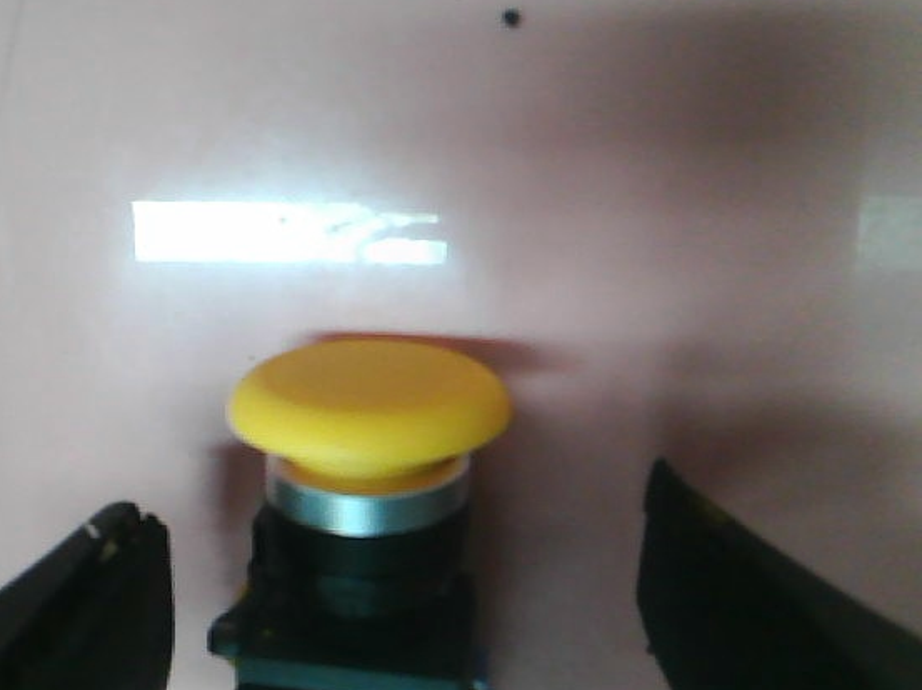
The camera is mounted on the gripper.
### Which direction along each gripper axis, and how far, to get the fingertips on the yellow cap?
4 mm left; 24 mm up; 1 mm back.

